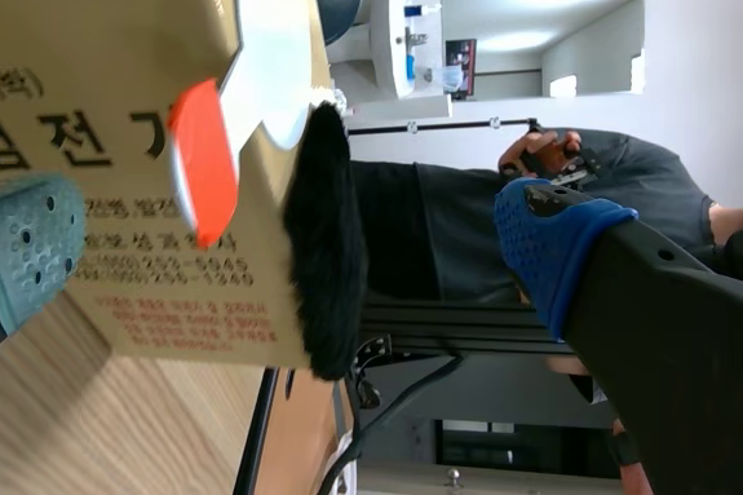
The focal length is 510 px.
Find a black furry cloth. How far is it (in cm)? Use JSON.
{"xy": [322, 217], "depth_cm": 16.7}
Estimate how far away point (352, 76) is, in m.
2.459
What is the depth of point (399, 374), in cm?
86.2
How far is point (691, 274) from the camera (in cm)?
6.7
